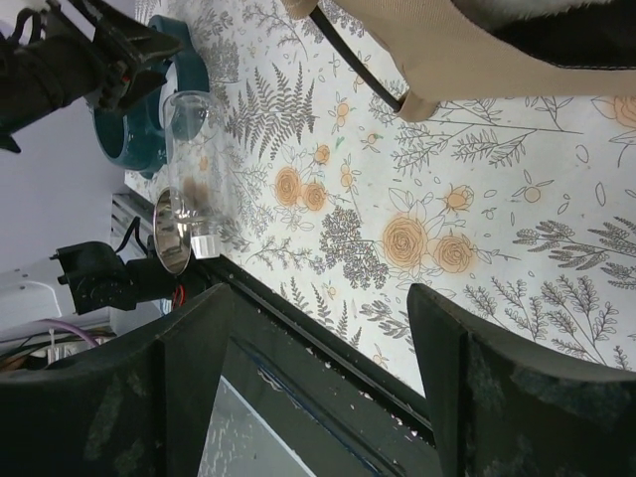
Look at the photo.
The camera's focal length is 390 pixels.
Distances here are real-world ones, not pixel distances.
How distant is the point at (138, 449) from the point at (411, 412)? 275 millimetres
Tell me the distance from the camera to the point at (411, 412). 310 millimetres
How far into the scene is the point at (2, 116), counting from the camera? 327 millimetres
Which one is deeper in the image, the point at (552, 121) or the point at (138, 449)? The point at (552, 121)
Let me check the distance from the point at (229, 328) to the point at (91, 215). 753 millimetres
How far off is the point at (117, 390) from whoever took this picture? 68 millimetres
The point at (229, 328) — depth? 143 millimetres
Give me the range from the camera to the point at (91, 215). 762 millimetres
